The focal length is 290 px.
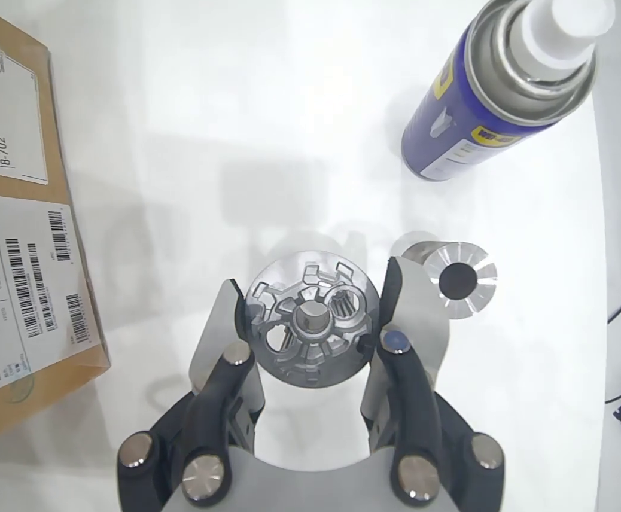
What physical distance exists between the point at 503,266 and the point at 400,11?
0.172 metres

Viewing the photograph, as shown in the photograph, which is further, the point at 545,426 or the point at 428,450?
the point at 545,426

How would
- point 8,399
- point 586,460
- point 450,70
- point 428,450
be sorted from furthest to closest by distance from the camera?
point 586,460
point 8,399
point 450,70
point 428,450

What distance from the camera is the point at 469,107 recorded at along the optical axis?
9.5 centimetres

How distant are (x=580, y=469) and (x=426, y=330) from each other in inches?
9.28

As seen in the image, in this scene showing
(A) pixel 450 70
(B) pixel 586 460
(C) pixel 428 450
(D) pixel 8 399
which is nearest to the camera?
(C) pixel 428 450

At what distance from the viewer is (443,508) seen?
5.0 centimetres

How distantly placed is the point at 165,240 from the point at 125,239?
29 mm

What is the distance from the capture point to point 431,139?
0.133m

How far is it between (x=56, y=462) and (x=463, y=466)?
33.0cm

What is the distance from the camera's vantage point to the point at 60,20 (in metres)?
0.196

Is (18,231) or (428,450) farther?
(18,231)

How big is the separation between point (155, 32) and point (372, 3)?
0.455ft

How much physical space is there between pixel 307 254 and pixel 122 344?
18.4cm

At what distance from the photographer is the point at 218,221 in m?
0.198

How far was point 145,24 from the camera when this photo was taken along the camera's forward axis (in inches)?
7.48

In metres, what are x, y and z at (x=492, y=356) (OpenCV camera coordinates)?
(0.123, 0.070, 0.186)

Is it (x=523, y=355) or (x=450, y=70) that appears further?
(x=523, y=355)

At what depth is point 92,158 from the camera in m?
0.203

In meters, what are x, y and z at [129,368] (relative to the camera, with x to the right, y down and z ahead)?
(-0.135, 0.086, 0.217)

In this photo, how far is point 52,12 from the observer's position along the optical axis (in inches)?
7.74

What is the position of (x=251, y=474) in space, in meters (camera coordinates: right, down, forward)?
(-0.012, 0.045, 0.057)

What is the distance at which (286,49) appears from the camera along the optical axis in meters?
0.182
